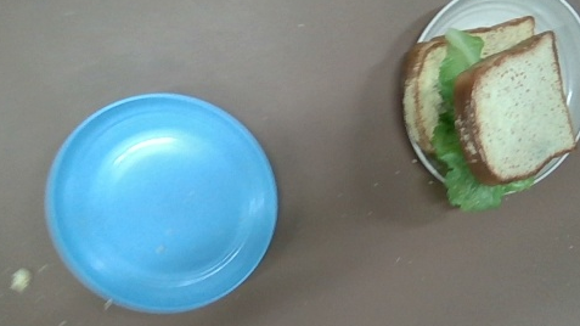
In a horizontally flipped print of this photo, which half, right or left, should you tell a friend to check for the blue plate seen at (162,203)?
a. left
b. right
b
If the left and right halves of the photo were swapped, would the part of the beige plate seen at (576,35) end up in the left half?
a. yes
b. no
a
